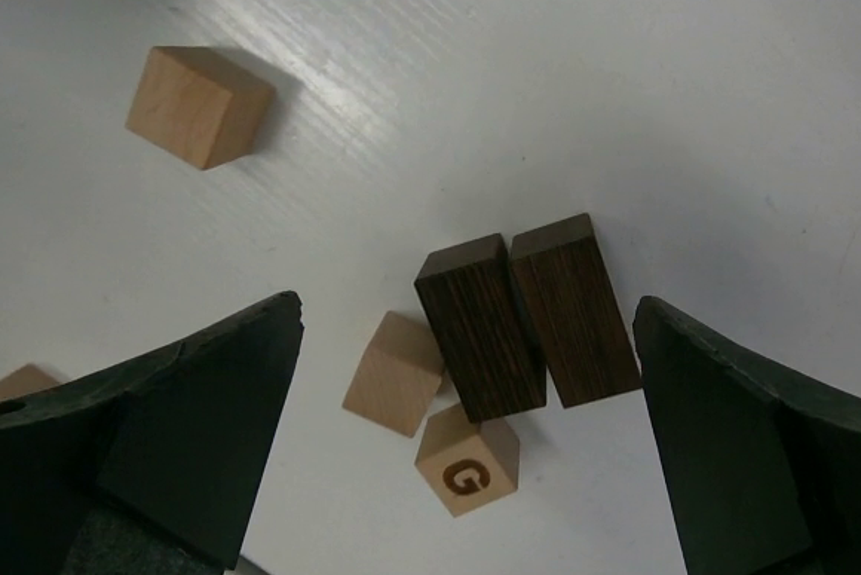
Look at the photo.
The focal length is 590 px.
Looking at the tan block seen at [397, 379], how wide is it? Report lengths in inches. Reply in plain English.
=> Looks like 1.2 inches.
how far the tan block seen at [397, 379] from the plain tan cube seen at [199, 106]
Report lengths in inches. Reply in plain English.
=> 4.5 inches
